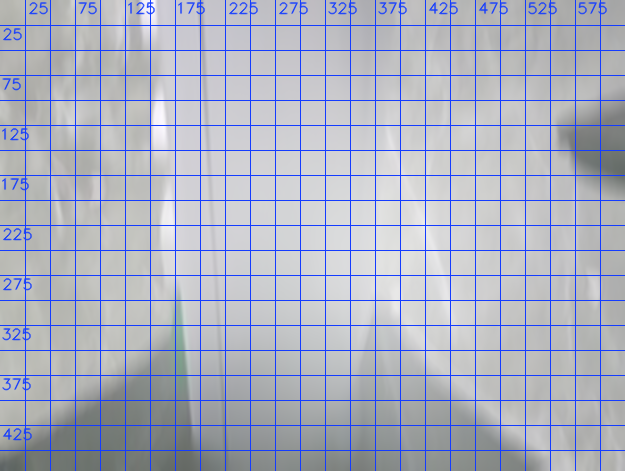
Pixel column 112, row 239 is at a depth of 36.4cm.
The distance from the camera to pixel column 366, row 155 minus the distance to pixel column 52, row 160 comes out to -28.6cm.
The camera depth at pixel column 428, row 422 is 9.3cm.
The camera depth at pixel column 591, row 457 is 39.4cm.
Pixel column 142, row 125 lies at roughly 38.1cm from the camera.
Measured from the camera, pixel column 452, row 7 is 44.3cm away.
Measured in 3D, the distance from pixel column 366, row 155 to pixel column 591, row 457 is 35.7cm.
